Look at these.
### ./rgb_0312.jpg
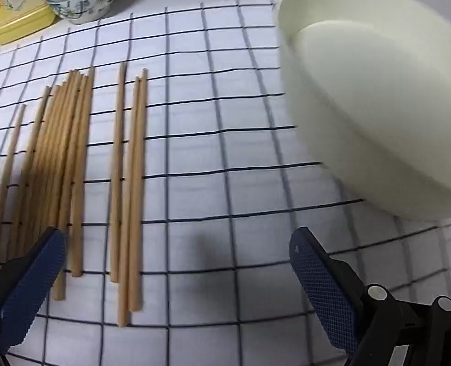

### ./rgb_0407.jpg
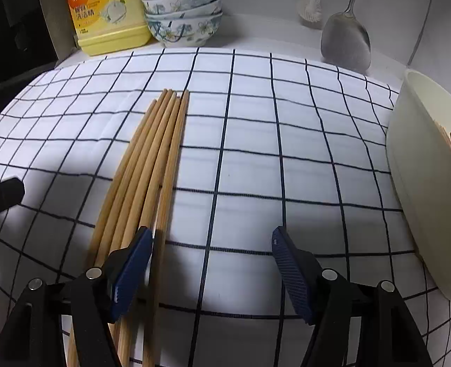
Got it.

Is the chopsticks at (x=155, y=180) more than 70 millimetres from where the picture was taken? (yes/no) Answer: Yes.
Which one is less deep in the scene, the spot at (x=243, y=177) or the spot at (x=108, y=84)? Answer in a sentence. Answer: Of the spot at (x=243, y=177) and the spot at (x=108, y=84), nearest the camera position is the spot at (x=243, y=177).
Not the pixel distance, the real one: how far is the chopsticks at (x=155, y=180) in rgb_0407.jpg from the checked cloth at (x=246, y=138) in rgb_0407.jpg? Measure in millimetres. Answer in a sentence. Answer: As the crow flies, the chopsticks at (x=155, y=180) in rgb_0407.jpg to the checked cloth at (x=246, y=138) in rgb_0407.jpg is 80 millimetres.
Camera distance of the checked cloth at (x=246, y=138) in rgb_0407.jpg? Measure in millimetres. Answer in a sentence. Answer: Seen from the camera, the checked cloth at (x=246, y=138) in rgb_0407.jpg lies at a depth of 174 millimetres.
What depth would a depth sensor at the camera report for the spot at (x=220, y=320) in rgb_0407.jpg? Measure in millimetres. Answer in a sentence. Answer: Along the camera's viewing axis, the spot at (x=220, y=320) in rgb_0407.jpg is 101 millimetres out.
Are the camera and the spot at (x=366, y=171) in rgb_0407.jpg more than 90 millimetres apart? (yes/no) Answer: Yes.
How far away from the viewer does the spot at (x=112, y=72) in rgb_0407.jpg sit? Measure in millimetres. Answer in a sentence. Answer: The range from the camera to the spot at (x=112, y=72) in rgb_0407.jpg is 226 millimetres.
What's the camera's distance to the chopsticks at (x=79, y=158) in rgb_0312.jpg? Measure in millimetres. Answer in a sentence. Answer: The image puts the chopsticks at (x=79, y=158) in rgb_0312.jpg at a depth of 226 millimetres.
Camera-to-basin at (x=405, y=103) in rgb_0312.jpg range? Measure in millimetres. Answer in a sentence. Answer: In camera coordinates, the basin at (x=405, y=103) in rgb_0312.jpg has a depth of 236 millimetres.
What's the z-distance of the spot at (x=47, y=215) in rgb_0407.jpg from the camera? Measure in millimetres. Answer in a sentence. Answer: As far as I can tell, the spot at (x=47, y=215) in rgb_0407.jpg is 123 millimetres from the camera.
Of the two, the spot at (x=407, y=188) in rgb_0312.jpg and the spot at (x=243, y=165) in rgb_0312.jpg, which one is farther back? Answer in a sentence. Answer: Between the spot at (x=407, y=188) in rgb_0312.jpg and the spot at (x=243, y=165) in rgb_0312.jpg, the more distant from the lens is the spot at (x=243, y=165) in rgb_0312.jpg.
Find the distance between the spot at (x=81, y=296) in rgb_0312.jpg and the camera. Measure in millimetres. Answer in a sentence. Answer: Measured from the camera, the spot at (x=81, y=296) in rgb_0312.jpg is 176 millimetres away.
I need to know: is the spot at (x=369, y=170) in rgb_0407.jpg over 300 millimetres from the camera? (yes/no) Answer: No.
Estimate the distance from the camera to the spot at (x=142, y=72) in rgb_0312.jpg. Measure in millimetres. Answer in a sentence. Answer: Measured from the camera, the spot at (x=142, y=72) in rgb_0312.jpg is 277 millimetres away.
